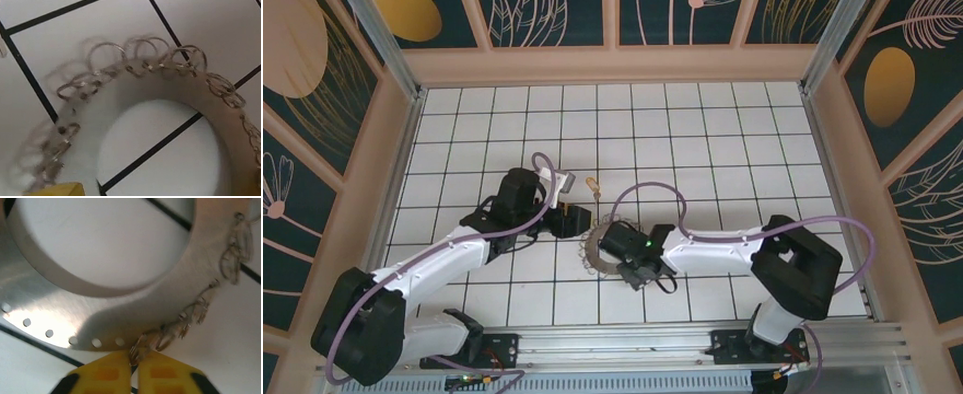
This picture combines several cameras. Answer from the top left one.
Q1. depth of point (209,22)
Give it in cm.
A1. 27.4

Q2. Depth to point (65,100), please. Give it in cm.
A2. 21.4

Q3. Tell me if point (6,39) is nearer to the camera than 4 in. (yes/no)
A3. No

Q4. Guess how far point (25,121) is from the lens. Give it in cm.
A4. 20.3

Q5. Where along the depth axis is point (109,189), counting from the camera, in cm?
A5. 21.2

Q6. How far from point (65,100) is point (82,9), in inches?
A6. 2.3

